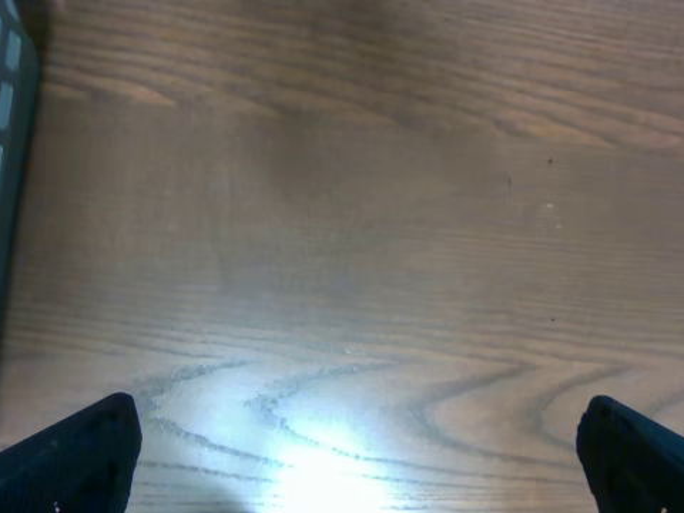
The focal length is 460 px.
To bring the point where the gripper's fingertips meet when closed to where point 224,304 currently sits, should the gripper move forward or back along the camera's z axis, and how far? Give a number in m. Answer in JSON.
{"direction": "forward", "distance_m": 0.247}

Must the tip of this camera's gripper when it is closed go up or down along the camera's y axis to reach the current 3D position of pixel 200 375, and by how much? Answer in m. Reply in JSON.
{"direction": "down", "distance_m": 0.053}

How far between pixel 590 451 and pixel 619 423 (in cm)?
1.3

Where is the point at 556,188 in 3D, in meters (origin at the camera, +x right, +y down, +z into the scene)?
(0.174, -0.055, 0.370)

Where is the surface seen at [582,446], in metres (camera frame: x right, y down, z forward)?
(0.050, 0.039, 0.093)

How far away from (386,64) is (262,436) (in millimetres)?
297

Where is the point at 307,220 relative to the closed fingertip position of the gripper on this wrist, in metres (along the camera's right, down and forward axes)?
(-0.028, -0.061, 0.253)

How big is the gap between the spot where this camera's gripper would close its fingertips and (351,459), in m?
0.283

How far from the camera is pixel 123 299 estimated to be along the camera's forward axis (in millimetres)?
335

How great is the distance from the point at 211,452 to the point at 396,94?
30.2 centimetres

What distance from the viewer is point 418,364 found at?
357 millimetres

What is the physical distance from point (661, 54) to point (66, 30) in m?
0.470

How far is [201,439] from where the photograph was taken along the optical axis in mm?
340

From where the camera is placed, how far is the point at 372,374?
13.90 inches

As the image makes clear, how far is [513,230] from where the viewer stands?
0.366m

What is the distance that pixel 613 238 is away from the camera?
37.5cm

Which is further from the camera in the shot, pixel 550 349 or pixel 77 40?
pixel 550 349

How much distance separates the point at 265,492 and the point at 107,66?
331 mm

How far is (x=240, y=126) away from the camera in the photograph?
1.128ft

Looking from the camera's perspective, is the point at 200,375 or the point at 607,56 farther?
the point at 607,56

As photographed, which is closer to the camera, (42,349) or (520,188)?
(42,349)

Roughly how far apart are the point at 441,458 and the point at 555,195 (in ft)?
0.749

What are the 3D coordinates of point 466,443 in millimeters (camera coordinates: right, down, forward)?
(98, 148, 360)

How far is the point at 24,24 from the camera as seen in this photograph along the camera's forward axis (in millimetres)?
329

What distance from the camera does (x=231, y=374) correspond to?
0.342 meters
